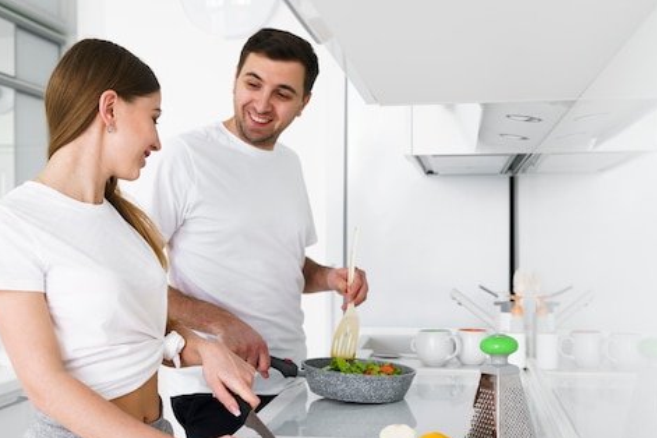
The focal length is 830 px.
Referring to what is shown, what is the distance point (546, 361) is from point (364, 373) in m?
0.50

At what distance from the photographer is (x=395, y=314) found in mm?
3227

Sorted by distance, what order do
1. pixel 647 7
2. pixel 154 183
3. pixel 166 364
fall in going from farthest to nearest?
pixel 154 183 > pixel 166 364 > pixel 647 7

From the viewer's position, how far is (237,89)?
2054 mm

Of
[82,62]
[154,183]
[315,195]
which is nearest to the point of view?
[82,62]

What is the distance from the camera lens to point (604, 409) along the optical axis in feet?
3.38

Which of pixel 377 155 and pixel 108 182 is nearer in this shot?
pixel 108 182

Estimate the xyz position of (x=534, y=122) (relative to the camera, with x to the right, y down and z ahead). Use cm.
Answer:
(45, -21, 182)

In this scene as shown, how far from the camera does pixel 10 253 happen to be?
1.20 metres

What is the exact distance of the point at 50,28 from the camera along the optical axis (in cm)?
505

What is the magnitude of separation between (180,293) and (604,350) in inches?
42.8

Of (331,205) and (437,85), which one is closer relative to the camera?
(437,85)

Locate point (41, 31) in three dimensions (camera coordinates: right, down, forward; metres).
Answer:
(-1.71, -1.11, 4.95)

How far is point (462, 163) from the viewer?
2.71m

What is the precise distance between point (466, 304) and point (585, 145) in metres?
1.47

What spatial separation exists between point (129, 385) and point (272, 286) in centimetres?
76

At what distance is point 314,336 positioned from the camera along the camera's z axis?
12.7ft

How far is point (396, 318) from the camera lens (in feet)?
10.6

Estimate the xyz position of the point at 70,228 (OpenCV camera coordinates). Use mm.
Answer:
(-404, 14, 1295)

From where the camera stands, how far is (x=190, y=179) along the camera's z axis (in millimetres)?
1999

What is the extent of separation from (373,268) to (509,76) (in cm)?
198

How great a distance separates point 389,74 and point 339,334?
78 centimetres

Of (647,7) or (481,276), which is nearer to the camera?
(647,7)
